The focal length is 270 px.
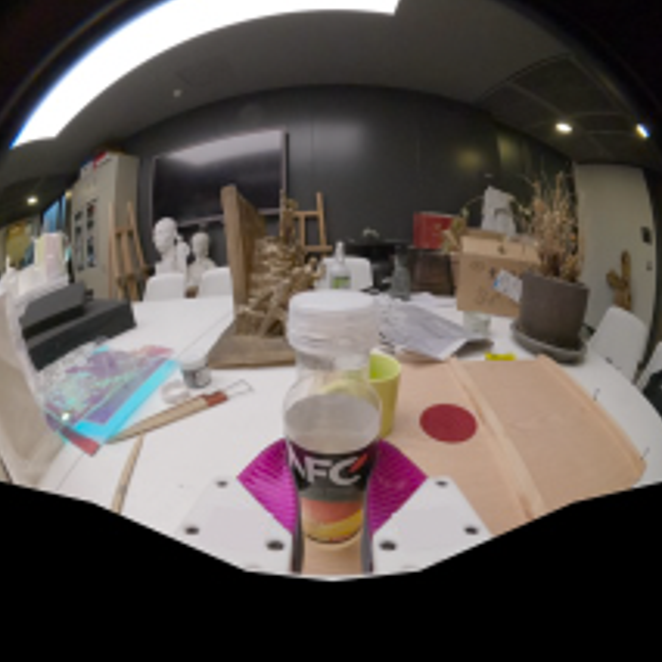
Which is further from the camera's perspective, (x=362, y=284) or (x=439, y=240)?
(x=439, y=240)

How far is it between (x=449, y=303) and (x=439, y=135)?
2.251 meters

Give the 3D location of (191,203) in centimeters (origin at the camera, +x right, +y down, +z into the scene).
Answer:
(-137.3, -125.1, 218.9)

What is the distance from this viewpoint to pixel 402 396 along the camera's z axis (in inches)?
17.29

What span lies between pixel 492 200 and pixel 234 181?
235.0 centimetres

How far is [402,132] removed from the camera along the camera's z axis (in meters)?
2.059

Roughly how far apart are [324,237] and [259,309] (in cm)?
190.4

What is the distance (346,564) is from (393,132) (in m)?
2.925

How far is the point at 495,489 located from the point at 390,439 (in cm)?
16.3

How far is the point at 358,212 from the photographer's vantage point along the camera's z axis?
7.686ft

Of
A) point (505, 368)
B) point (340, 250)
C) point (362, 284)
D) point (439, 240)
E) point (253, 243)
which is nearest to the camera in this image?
point (505, 368)

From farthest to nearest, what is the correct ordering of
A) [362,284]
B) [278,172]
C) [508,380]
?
[278,172], [362,284], [508,380]

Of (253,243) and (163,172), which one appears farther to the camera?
(163,172)

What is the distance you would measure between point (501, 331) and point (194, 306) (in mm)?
1163

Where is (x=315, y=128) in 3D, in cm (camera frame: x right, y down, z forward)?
(-15.5, -194.0, 206.4)

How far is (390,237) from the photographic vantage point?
241.0 cm

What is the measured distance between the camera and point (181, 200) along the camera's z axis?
2.171 m

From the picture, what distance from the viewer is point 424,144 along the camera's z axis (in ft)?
6.864

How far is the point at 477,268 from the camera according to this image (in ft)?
2.764

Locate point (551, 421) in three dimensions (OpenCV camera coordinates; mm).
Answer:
(369, 150, 317)

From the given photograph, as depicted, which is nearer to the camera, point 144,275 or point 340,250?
point 340,250

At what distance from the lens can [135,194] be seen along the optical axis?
2.171 meters

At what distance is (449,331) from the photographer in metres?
0.672
